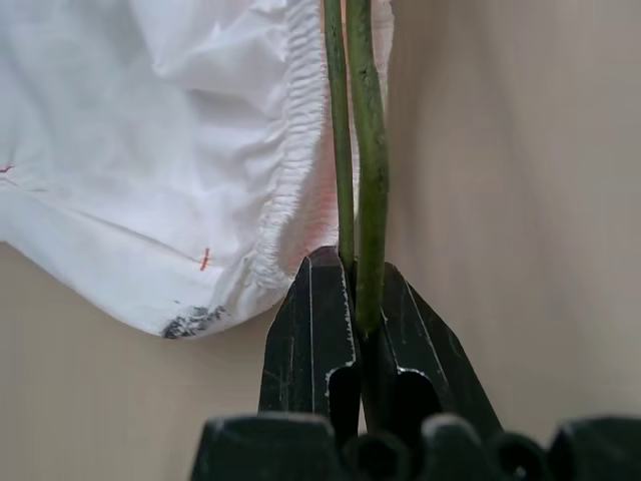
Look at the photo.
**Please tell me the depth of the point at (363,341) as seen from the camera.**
0.067 metres

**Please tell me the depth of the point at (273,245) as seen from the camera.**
0.119 metres

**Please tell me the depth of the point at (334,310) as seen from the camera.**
0.066 metres

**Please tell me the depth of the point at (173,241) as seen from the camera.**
0.156 metres

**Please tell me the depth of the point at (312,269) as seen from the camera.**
0.076 metres

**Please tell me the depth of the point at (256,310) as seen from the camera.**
0.131 metres

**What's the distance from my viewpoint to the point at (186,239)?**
0.153 metres

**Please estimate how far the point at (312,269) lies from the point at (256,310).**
0.061 metres

